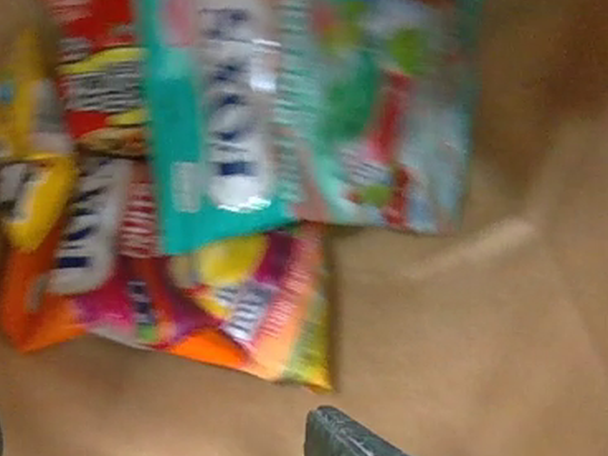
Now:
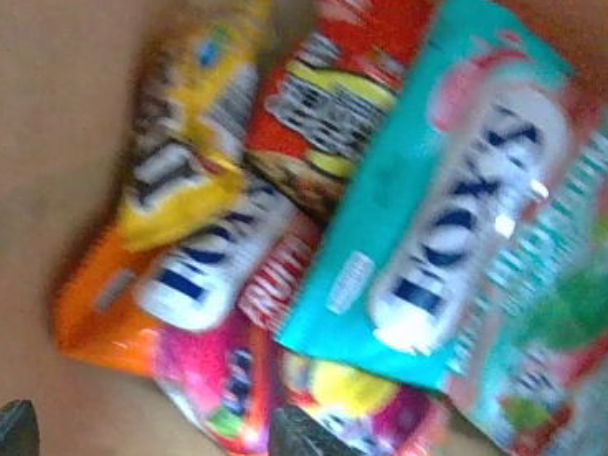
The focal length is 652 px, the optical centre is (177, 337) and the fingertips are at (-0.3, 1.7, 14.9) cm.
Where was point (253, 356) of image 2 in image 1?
[144, 280]
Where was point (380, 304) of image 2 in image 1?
[214, 188]
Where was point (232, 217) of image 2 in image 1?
[85, 196]
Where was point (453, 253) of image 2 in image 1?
[234, 127]
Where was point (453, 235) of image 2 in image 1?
[228, 114]
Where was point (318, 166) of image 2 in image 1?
[124, 123]
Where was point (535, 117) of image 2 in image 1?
[231, 2]
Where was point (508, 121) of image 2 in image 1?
[210, 17]
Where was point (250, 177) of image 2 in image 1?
[86, 159]
